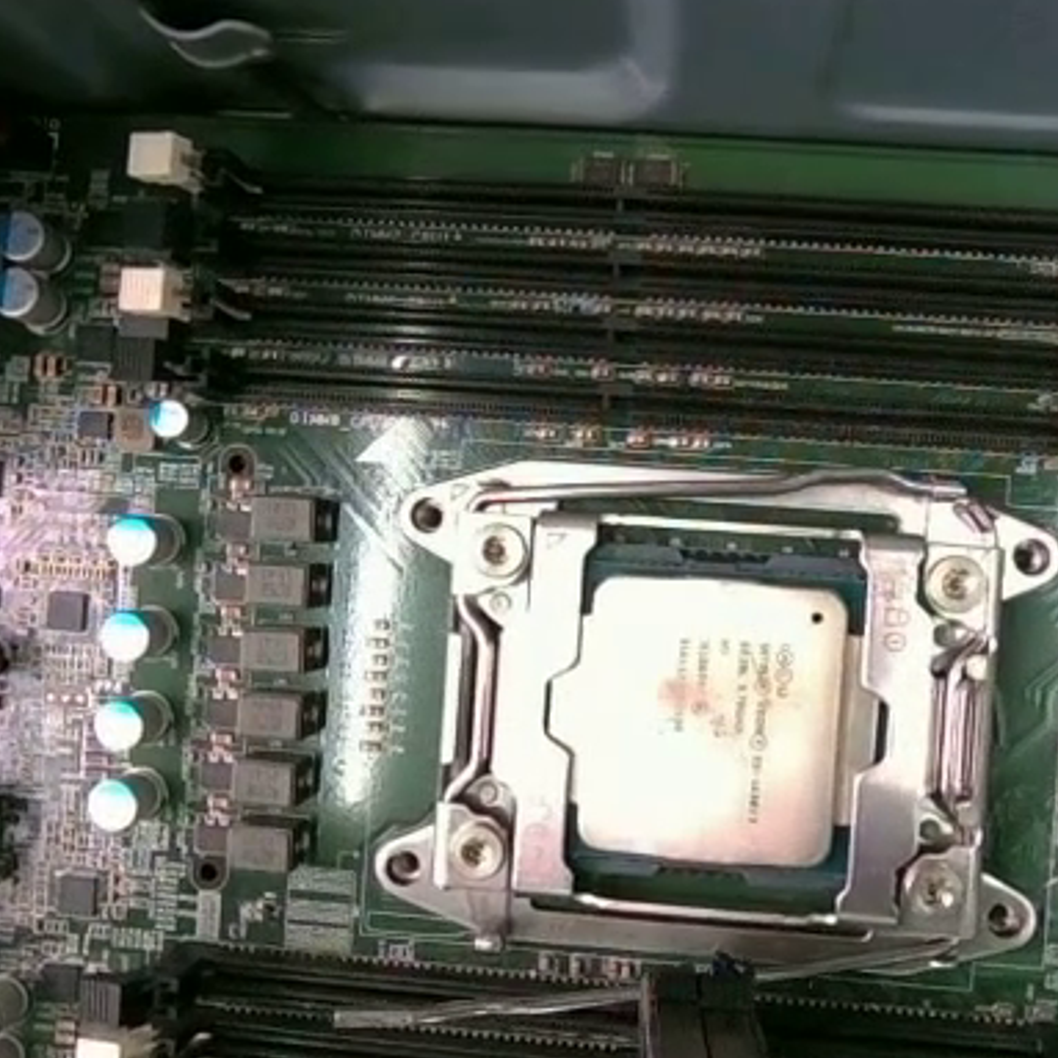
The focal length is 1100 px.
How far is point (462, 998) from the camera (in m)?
0.171
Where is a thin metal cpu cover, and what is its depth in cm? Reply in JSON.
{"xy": [929, 703], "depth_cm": 16.3}
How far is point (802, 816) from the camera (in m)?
0.163
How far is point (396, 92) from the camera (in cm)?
17.2
